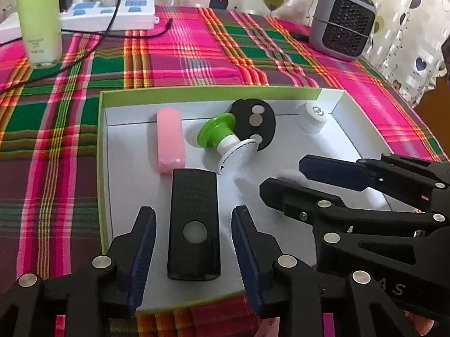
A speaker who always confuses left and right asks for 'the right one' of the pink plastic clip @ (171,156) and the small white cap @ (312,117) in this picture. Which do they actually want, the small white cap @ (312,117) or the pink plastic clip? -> the pink plastic clip
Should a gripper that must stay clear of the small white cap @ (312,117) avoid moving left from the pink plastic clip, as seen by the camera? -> no
